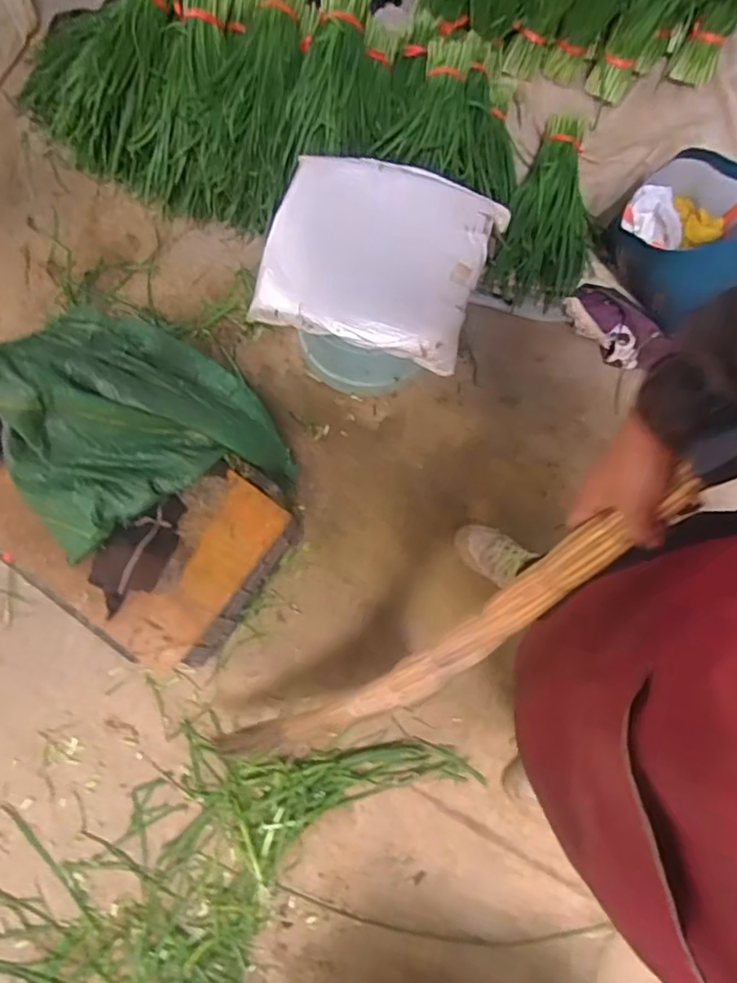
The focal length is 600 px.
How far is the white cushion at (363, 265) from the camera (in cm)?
104.4
